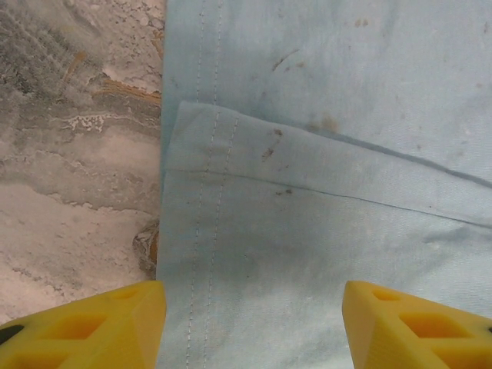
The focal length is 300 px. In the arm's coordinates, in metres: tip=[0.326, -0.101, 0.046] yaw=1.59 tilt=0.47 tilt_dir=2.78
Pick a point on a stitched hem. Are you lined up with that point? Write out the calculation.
Stitched hem: pixel (200, 231)
Spot straight below the gripper: (240, 270)
Gap right in the image ~ -0.017 m
Gap up in the image ~ 0.016 m
Image right, in the arm's axes = (cos(yaw), sin(yaw)) = (cos(1.59), sin(1.59)) = (-0.019, 1.000)
Image up, in the arm's axes = (-sin(yaw), cos(yaw)) = (-1.000, -0.019)
Move = gap right * image right + gap up * image up = -0.017 * (-0.019, 1.000) + 0.016 * (-1.000, -0.019) = (-0.016, -0.017) m
New position = tip + move = (0.326, -0.101) + (-0.016, -0.017) = (0.310, -0.118) m
Distance to move = sqrt((-0.016)**2 + (-0.017)**2) = 0.023 m
Lined up (within 0.02 m)? 0.023 >= 0.02, so no
